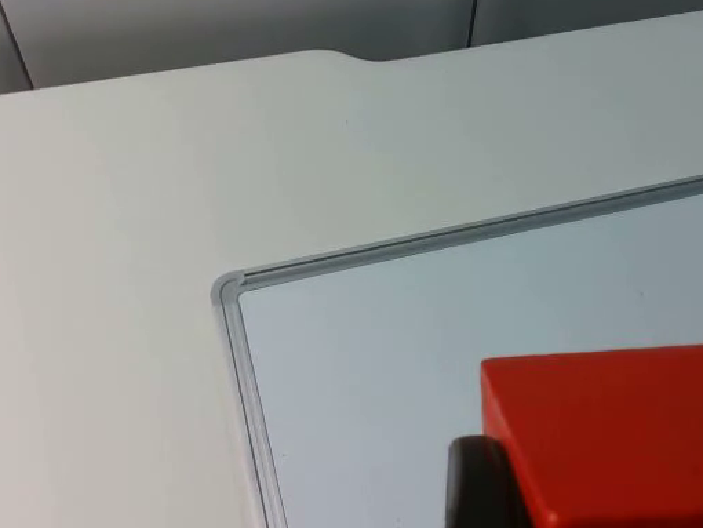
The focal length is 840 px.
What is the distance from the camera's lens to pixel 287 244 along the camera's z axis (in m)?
0.582

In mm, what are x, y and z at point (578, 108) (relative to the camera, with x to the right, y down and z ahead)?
(181, -124, 670)

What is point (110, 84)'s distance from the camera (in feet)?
2.248

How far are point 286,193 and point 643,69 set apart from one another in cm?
32.3

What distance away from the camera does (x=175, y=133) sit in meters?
0.652

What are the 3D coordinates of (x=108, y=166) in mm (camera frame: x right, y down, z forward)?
(-179, -72, 629)

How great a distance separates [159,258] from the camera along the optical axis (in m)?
0.574

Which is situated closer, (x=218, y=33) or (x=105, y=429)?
(x=105, y=429)

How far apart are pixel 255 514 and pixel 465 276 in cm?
20.5

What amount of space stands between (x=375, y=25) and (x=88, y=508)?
48.5cm

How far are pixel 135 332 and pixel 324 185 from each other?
0.173m

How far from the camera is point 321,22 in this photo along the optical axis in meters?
0.750

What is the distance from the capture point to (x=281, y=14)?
734 millimetres

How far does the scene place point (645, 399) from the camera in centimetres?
11.6

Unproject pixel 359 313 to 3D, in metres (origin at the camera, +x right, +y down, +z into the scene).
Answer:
(0.005, 0.032, 0.541)

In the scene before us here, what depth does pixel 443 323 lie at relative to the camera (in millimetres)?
537

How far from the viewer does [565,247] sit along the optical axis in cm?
57.5

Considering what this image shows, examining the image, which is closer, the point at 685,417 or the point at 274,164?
the point at 685,417

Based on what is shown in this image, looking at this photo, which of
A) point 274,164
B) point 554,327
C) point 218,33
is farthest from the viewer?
point 218,33

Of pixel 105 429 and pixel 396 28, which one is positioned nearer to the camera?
pixel 105 429

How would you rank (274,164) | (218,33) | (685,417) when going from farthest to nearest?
(218,33) → (274,164) → (685,417)

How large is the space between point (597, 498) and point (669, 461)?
12 millimetres

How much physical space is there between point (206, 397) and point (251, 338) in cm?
4.7
